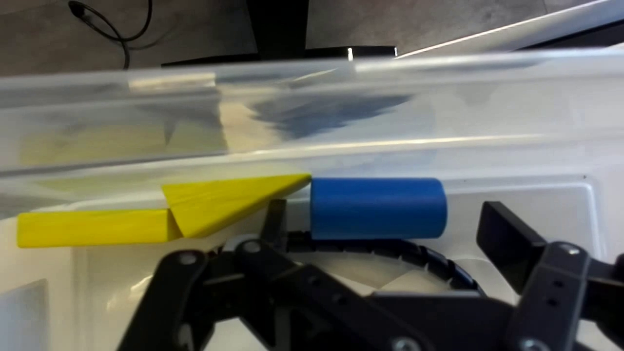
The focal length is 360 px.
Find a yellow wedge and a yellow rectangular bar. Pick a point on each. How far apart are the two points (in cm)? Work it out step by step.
Yellow wedge: pixel (222, 203), depth ≈ 15.3 cm
Yellow rectangular bar: pixel (95, 227), depth ≈ 14.9 cm
Offset in the image plane ≈ 5.3 cm
Depth offset = 15.3 - 14.9 = 0.4 cm
Total distance = √(offset in the image plane² + depth offset²) = √(5.3² + 0.4²) = 5.3 cm
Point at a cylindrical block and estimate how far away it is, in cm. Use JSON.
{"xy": [378, 209], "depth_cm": 16.2}
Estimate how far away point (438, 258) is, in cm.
18.2
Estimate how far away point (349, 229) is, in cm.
16.5
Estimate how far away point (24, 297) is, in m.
0.153
